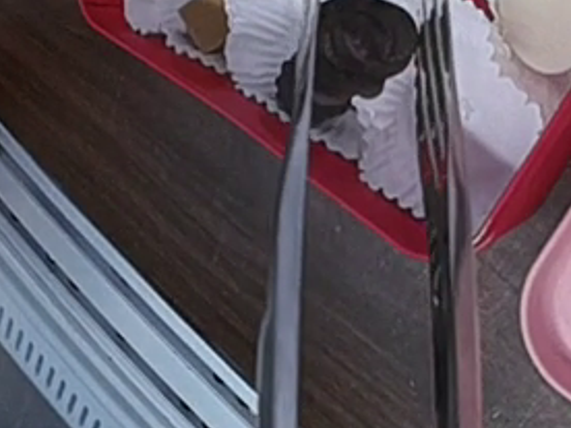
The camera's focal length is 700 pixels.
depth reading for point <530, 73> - 20.9 centimeters
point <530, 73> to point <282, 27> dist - 9.3 centimeters
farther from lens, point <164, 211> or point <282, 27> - point <164, 211>
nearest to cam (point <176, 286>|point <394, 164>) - point <394, 164>
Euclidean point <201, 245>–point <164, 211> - 2.6 centimeters
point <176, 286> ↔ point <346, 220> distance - 10.1 centimeters
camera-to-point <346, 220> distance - 27.9 centimeters
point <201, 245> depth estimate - 32.2 centimeters
